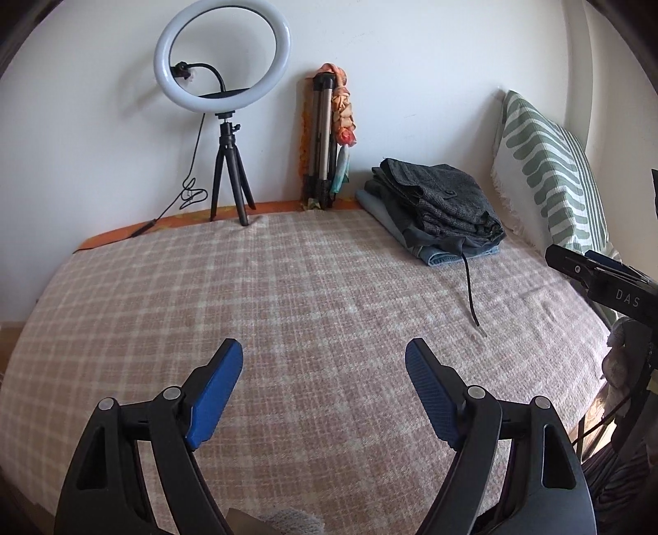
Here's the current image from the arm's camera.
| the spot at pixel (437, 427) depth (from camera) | 0.069 m. |
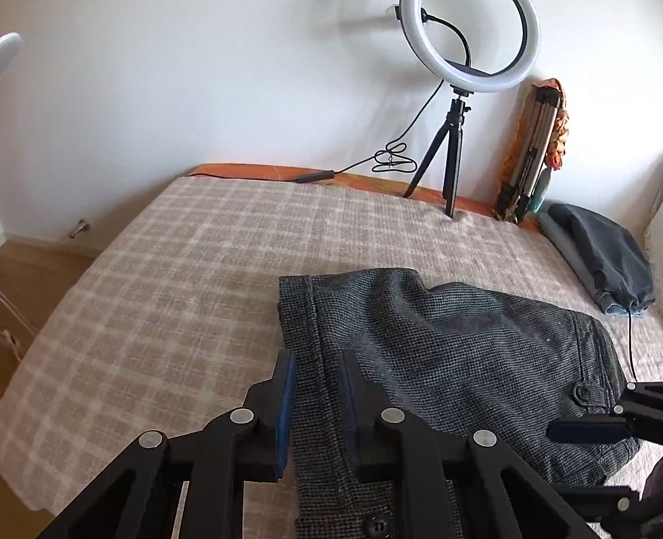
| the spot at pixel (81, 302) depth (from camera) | 0.260 m. |
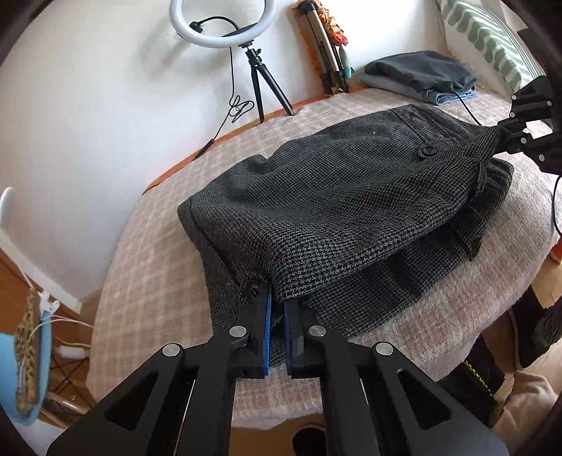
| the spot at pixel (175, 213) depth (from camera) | 0.371 m. |
